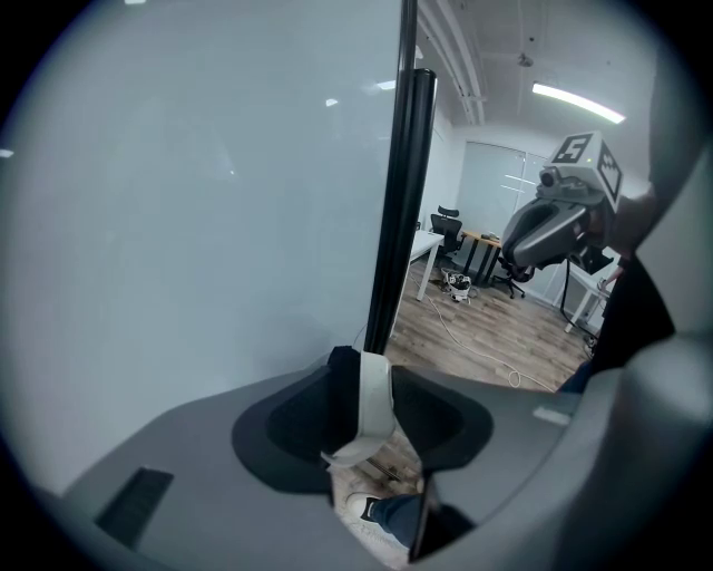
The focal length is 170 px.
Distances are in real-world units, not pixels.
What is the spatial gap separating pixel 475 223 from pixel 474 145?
1.480 metres

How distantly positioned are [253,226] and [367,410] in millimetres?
115

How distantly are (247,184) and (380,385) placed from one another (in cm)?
12.0

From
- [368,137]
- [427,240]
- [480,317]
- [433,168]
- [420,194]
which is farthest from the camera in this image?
[433,168]

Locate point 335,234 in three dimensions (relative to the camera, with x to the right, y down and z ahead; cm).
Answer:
(-1.1, -2.6, 8.5)

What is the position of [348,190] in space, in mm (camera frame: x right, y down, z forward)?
(-5, -48, 79)

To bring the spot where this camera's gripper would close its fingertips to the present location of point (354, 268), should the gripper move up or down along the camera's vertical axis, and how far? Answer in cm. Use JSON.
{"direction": "up", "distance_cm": 6.4}

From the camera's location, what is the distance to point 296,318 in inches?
3.30

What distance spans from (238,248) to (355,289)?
85mm

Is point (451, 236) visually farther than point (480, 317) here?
Yes

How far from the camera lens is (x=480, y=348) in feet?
4.274

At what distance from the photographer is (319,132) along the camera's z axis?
0.174 feet

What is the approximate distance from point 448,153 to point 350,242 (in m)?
3.346

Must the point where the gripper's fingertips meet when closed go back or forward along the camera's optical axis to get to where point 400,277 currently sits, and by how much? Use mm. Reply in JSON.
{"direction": "forward", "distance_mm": 47}

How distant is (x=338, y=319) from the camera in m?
0.117

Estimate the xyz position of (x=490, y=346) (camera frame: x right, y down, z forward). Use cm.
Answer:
(128.9, 60.2, 132.6)

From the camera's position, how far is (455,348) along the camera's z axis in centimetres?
129.6

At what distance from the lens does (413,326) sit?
1.496m

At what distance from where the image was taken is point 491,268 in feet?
7.907

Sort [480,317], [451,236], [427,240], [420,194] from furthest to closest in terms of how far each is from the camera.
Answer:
[451,236] > [480,317] > [427,240] > [420,194]

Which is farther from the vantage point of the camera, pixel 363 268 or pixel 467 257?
pixel 467 257

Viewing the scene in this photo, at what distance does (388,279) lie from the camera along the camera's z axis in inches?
6.05

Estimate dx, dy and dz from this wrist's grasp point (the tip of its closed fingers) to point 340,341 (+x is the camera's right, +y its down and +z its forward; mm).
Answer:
(-22, -6, 23)

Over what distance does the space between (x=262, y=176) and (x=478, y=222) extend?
3594mm

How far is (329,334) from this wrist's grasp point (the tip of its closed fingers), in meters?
0.034

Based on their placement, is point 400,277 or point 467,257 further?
point 467,257

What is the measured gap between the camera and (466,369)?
3.655 feet
